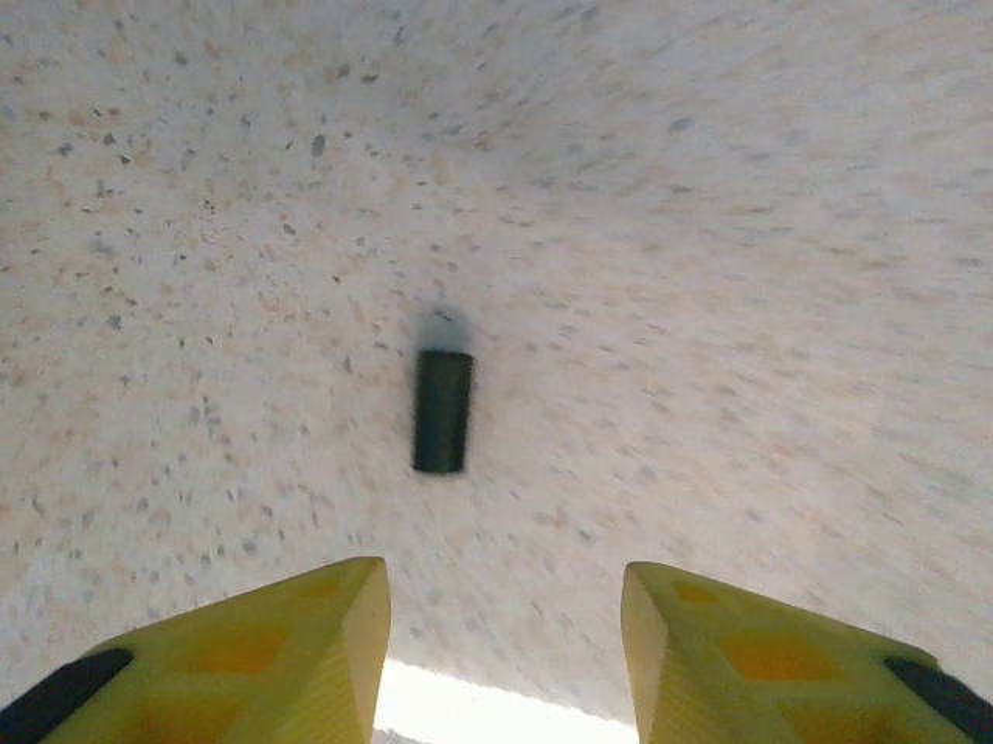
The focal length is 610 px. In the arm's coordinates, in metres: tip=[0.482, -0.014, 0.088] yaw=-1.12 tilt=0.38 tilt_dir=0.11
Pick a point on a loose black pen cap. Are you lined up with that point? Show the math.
Loose black pen cap: at (442, 409)
Spot straight below the gripper: (470, 461)
Error right in the picture ~ -0.007 m
Error up in the picture ~ 0.018 m
Picture right, in the arm's axes = (cos(yaw), sin(yaw)) = (cos(-1.12), sin(-1.12)) = (0.436, -0.900)
Picture up, in the arm's axes = (-sin(yaw), cos(yaw)) = (0.900, 0.436)
Move = error right * picture right + error up * picture up = -0.007 * (0.436, -0.900) + 0.018 * (0.900, 0.436) = (0.013, 0.014) m
New position = tip + move = (0.482, -0.014) + (0.013, 0.014) = (0.495, 0.000) m
Length of the move = sqrt(0.013**2 + 0.014**2) = 0.019 m
Lined up (within 0.02 m)? 0.019 < 0.02, so yes
